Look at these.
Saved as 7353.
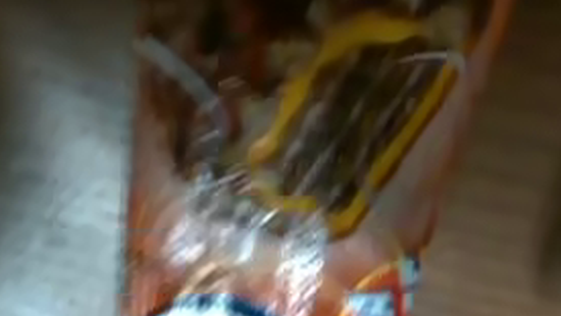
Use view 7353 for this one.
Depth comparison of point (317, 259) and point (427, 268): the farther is point (427, 268).
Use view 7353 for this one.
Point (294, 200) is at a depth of 7 cm.
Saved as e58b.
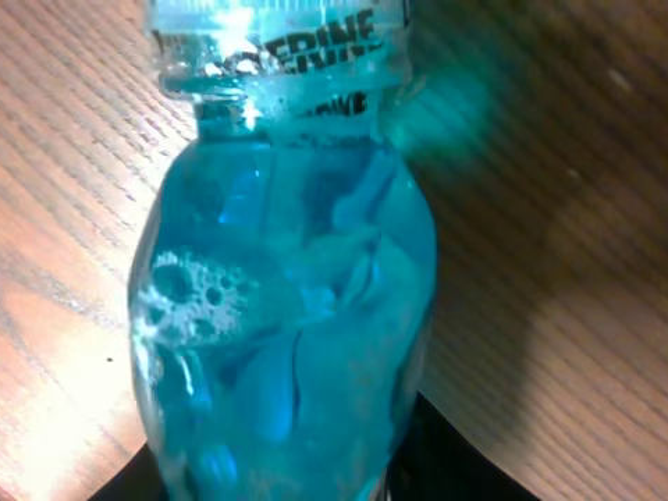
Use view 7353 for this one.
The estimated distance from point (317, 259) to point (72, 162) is 4 cm.
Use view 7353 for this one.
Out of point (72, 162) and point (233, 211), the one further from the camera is point (72, 162).
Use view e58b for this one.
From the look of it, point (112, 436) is 18 cm from the camera.
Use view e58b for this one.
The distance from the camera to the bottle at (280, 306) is 7 cm.
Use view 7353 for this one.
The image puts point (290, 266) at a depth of 7 cm.
